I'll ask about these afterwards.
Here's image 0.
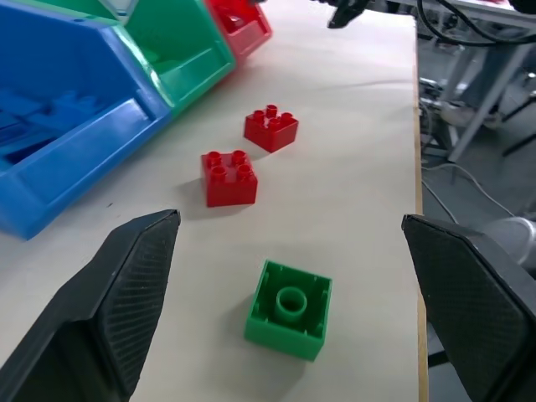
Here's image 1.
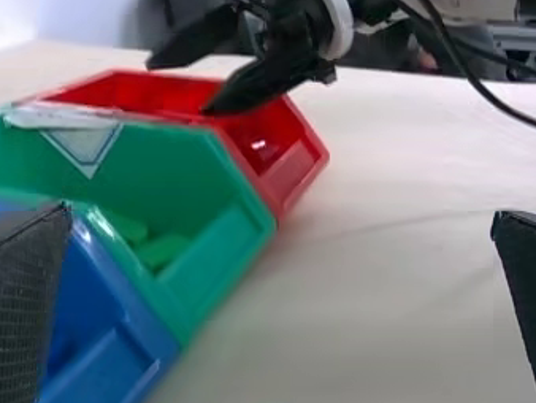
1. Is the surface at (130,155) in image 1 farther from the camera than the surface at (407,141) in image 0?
yes
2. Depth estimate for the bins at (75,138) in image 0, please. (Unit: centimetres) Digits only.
17.0
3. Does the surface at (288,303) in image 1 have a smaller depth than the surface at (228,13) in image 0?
yes
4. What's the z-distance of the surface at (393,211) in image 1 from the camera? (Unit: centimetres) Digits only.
42.7
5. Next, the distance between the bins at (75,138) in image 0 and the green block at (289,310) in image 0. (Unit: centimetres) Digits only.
13.8
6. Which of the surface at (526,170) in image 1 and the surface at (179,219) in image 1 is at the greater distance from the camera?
surface at (526,170) in image 1
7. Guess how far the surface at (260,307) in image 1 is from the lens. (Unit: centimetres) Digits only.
32.0
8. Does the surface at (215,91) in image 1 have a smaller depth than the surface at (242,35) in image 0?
no
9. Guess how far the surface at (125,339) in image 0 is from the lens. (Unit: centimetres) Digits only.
6.4
